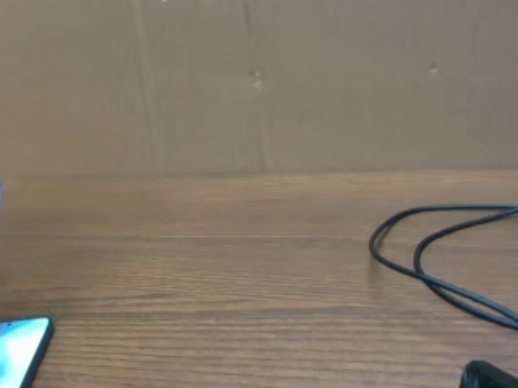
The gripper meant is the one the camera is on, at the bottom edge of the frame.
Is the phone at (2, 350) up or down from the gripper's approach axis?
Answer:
down
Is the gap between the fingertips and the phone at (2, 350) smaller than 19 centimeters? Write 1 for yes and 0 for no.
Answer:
0
